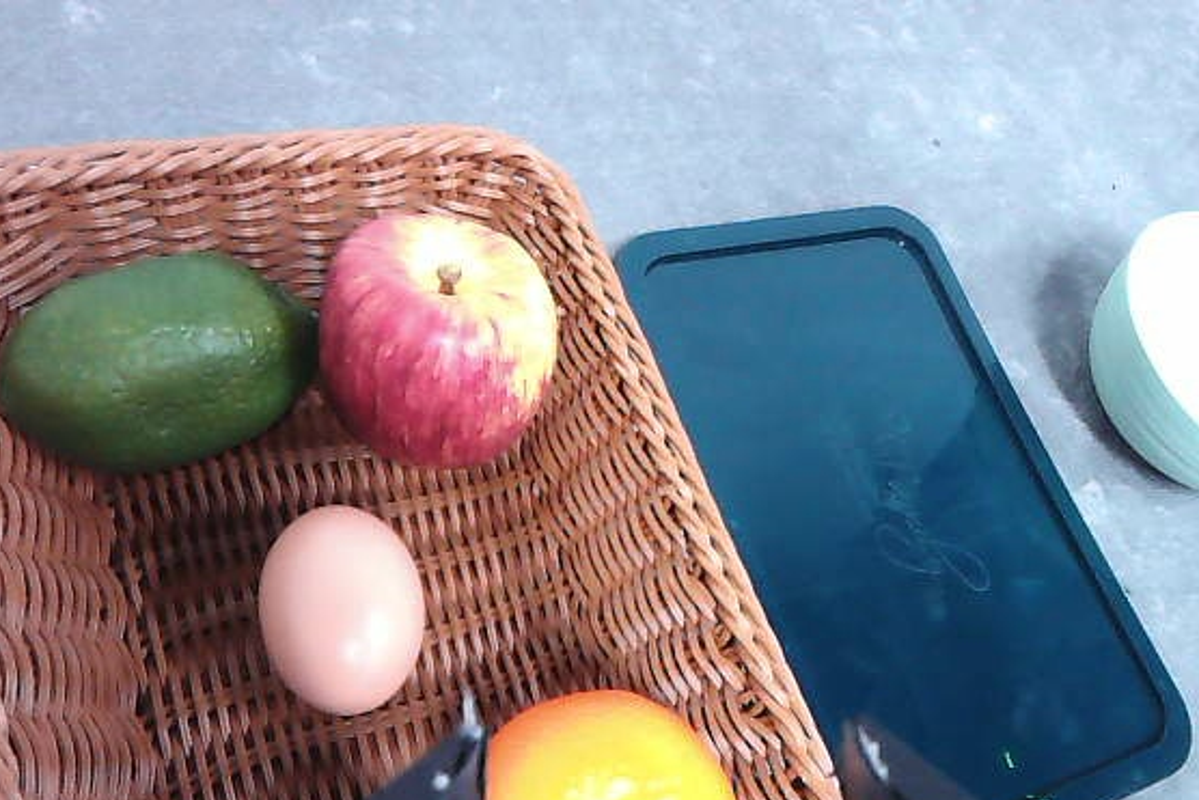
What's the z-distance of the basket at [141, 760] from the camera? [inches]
10.4
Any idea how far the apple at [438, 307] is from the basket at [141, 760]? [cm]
14.6
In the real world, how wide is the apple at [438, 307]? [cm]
6.7
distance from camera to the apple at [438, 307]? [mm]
275
